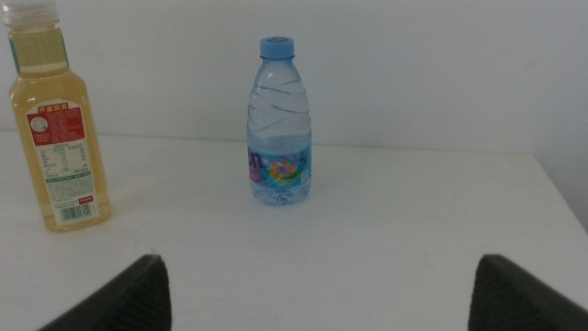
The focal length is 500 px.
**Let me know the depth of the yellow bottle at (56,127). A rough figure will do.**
42 centimeters

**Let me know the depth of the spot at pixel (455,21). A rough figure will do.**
56 centimeters

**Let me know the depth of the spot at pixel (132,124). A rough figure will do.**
68 centimeters

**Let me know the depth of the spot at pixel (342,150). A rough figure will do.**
64 centimeters

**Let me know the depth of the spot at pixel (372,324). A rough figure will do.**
36 centimeters

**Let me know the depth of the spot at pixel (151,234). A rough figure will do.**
46 centimeters

